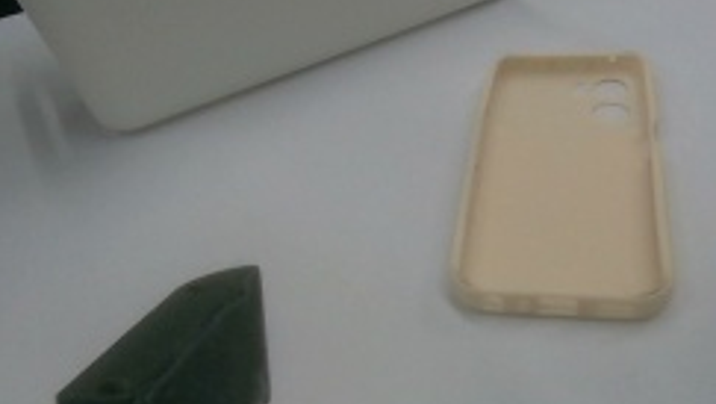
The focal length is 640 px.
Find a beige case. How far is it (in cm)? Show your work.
Location: (564, 225)
Edge pixels: (467, 185), (661, 185)
Size in the image = 661 - 467 = 194 px
Actual size: about 8.2 cm
Distance = focal length * actual size / size in the image = 640 * 8.2 / 194 = 27.1 cm
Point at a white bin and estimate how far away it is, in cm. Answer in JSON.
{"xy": [184, 1], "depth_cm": 30.7}
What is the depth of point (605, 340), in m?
0.223
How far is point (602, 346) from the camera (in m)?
0.221
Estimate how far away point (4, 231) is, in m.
0.294
